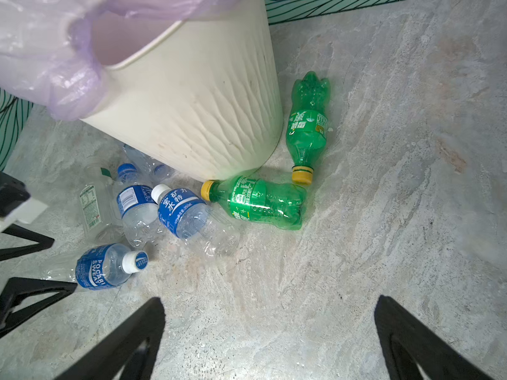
Relative to my gripper, is the green bottle seen at x=307, y=123 on the left or the right? Reply in plain English.
right

Along the approach direction, how far must the gripper still advance to reach the green bottle seen at x=307, y=123, in m? Roughly is fine. Reply in plain English.
Estimated 0.25 meters.

how far is the white cap seen at x=134, y=263 in front of gripper along the direction its pointing
Measure in m. Roughly is fine. Reply in plain English.
0.18 meters or so.

